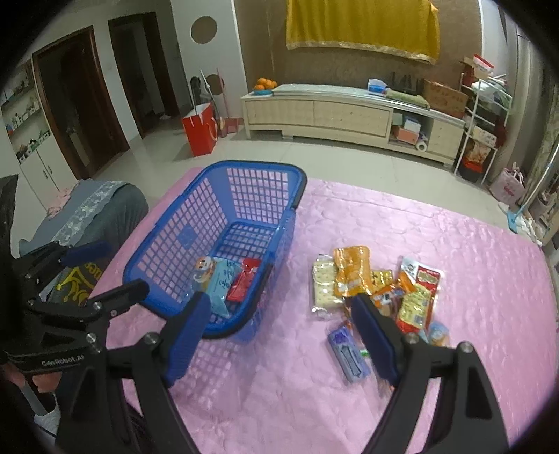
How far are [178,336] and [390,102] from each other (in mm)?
1595

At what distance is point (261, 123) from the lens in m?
1.55

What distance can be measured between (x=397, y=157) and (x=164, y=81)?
3.45 metres

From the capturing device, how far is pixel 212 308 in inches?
11.35

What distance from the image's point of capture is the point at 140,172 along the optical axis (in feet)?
5.37

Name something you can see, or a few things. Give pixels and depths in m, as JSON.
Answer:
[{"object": "purple-blue packet", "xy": [349, 353], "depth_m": 0.236}]

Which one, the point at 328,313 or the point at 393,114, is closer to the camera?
the point at 328,313

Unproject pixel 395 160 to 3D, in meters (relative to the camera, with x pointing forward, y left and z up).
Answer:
(1.323, -0.844, 0.561)

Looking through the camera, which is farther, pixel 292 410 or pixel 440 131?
pixel 440 131

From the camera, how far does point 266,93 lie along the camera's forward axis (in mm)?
1372

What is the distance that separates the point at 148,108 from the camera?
2.86 metres

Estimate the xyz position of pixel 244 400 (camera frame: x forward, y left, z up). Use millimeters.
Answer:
(221, 48, -218)

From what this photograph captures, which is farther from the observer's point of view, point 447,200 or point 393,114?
point 393,114

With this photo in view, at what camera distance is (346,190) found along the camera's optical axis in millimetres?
468

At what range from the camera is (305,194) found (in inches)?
18.40

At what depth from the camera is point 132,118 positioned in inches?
81.89

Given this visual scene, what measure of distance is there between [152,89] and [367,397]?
4.30 meters

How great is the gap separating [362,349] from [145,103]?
4.44 metres
